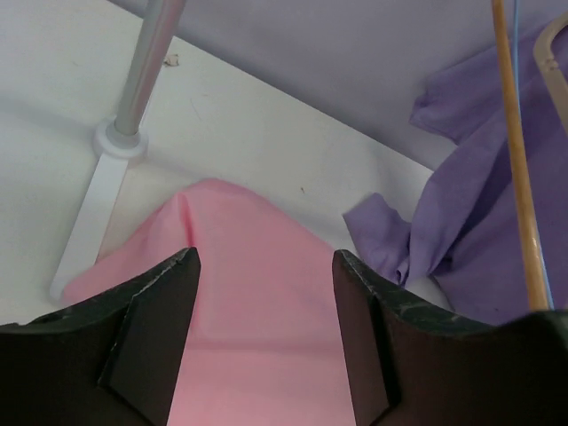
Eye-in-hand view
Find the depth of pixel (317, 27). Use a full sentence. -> Pixel (317, 27) is at a depth of 49.5 cm.
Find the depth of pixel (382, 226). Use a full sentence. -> Pixel (382, 226) is at a depth of 54.1 cm.
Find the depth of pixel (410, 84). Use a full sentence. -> Pixel (410, 84) is at a depth of 55.4 cm.
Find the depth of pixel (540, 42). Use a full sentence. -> Pixel (540, 42) is at a depth of 40.5 cm.
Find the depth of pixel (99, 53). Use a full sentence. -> Pixel (99, 53) is at a depth of 44.9 cm.
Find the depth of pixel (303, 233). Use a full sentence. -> Pixel (303, 233) is at a depth of 49.4 cm.
